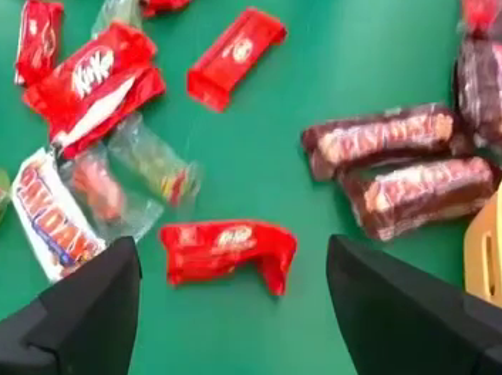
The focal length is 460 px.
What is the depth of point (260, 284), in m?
0.264
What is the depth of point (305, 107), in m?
0.312
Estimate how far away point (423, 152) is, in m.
0.275
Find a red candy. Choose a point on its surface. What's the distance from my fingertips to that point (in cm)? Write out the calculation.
Where the fingertips would meet: at (230, 265), depth ≈ 10.9 cm
Red candy: at (256, 30), depth ≈ 33.2 cm
Ahead = object depth - fingertip depth = 33.2 - 10.9 = 22.3 cm
Right of the fingertips ≈ 4.0 cm
Down from the fingertips ≈ -13.1 cm
Distance = √(ahead² + right² + down²) = √(22.3² + 4.0² + (-13.1)²) = 26.2 cm
